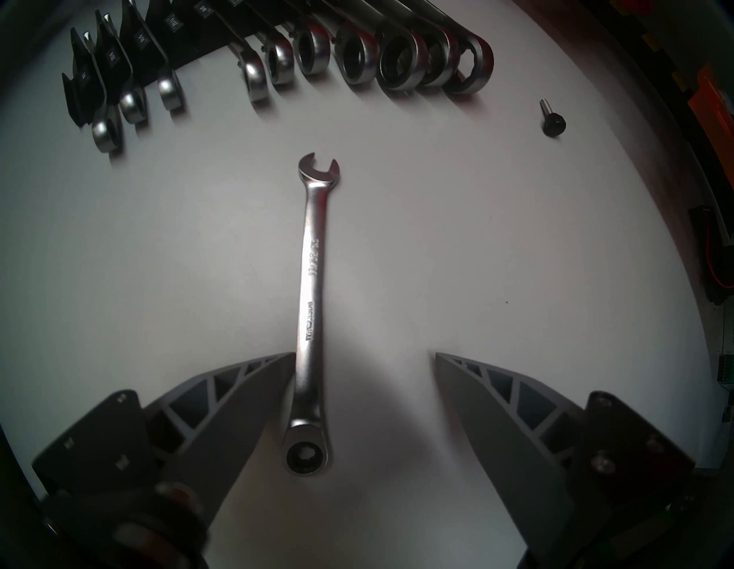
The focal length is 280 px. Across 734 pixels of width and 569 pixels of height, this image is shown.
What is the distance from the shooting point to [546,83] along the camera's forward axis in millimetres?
181

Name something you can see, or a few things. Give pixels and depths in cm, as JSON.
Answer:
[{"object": "racked wrenches", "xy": [358, 55], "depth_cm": 13.9}]

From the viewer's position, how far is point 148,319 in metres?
0.110

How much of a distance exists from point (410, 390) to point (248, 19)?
0.220 m

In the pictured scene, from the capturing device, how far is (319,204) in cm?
13.1

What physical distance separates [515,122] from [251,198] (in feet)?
0.553

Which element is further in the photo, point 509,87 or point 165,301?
point 509,87

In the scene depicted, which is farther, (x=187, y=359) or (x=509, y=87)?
(x=509, y=87)

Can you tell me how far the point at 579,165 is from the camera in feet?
0.557

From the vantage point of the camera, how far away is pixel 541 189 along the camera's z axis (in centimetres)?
15.8

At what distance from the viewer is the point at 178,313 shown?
113mm

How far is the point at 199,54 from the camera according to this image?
0.132 metres

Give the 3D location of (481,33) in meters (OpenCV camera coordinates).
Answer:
(0.092, -0.191, 0.179)

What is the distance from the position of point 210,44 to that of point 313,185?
0.110m

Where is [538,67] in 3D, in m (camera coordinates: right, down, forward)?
(0.140, -0.171, 0.184)

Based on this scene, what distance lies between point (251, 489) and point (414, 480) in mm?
71

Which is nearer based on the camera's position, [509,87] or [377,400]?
[377,400]

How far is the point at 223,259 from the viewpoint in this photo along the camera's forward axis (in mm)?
120
